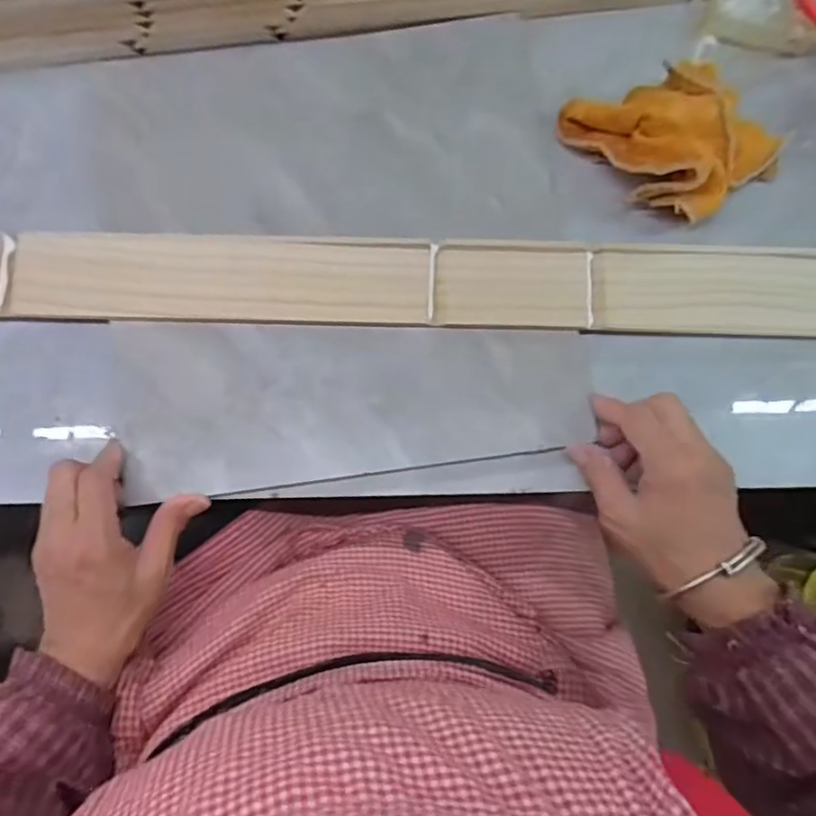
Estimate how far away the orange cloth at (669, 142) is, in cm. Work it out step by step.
Opposite edges: (580, 98), (690, 223)
True size: about 10.6 cm
Size in the image = sqrt((690 - 580)^2 + (223 - 98)^2) = 167 px
Focal length: about 620 px
Depth = focal length * true size / size in the image = 620 * 10.6 / 167 = 39.4 cm
